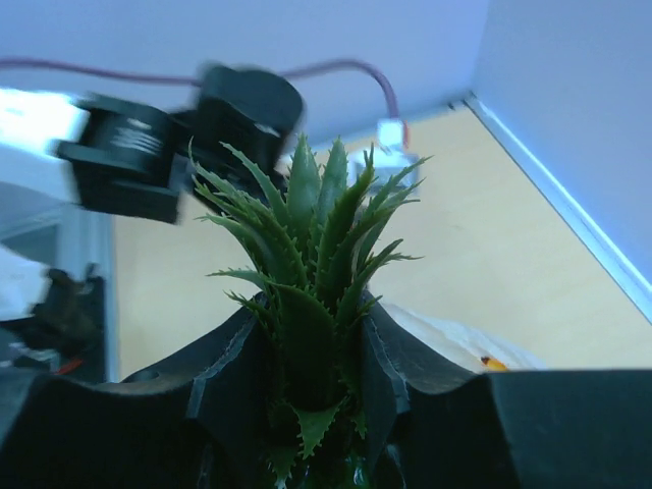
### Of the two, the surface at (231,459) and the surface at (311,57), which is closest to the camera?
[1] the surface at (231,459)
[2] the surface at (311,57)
[1]

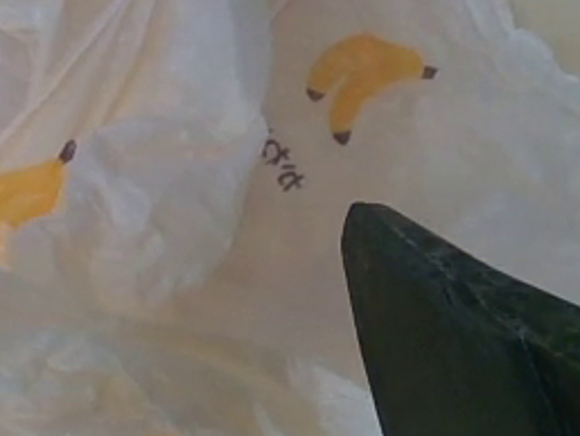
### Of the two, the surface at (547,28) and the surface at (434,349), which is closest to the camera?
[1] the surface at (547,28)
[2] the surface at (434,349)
[2]

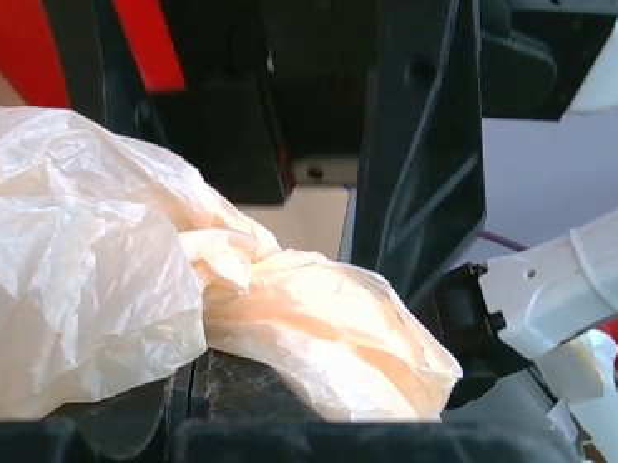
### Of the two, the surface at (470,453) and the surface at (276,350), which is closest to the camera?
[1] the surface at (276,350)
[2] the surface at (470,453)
[2]

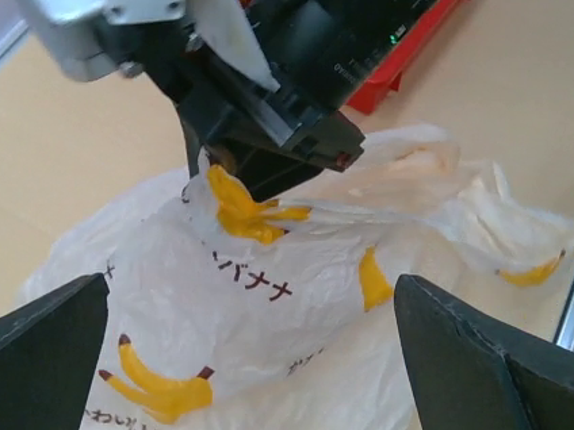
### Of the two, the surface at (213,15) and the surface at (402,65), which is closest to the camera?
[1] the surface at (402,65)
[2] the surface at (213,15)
[2]

